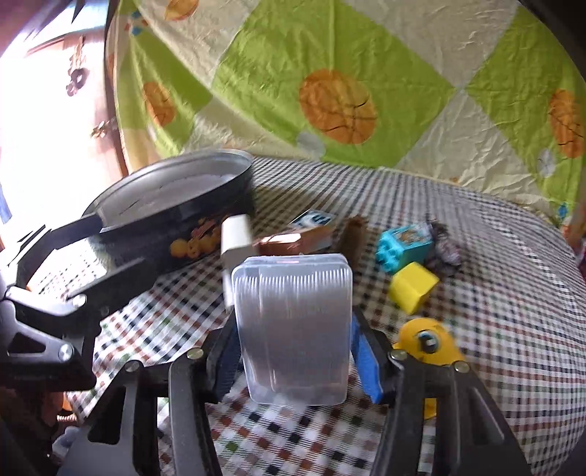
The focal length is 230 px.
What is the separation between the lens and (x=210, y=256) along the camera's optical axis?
22.4 centimetres

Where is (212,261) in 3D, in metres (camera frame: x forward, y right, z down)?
(0.219, -0.085, 0.009)

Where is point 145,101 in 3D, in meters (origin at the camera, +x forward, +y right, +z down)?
(0.457, -0.461, -0.464)

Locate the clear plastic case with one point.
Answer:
(293, 326)

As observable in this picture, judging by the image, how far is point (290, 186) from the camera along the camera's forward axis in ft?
1.197

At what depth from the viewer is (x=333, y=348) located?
9.3cm

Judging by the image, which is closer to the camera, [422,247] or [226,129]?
[422,247]

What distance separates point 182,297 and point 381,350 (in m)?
0.170

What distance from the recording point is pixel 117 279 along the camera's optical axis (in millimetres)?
79

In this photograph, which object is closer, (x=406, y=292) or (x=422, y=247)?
(x=406, y=292)

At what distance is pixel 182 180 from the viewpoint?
15.00 inches

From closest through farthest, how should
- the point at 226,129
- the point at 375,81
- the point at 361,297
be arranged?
the point at 361,297 → the point at 375,81 → the point at 226,129

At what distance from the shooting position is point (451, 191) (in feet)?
1.156

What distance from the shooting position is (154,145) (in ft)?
1.876

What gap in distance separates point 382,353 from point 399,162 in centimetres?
43.6

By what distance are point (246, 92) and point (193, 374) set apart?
52.6 centimetres

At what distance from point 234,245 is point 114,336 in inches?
5.78

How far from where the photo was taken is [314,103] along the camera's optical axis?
1.232 feet
